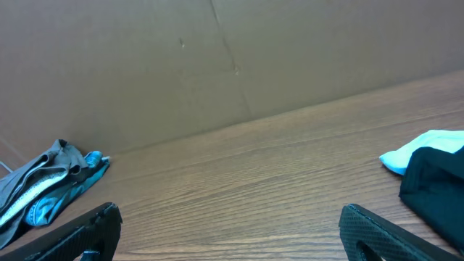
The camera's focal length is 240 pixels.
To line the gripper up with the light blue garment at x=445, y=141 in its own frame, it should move 30 centimetres right and 8 centimetres down.
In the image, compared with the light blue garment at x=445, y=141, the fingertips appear lower.
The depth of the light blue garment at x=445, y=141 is 32 centimetres.
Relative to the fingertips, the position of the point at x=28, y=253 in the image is lower.
